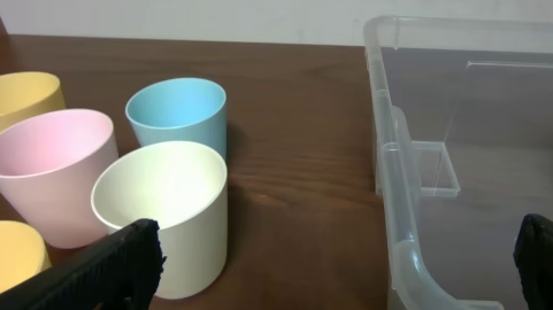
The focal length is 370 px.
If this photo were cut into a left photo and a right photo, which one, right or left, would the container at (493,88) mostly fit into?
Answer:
right
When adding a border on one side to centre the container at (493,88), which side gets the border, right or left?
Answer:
right
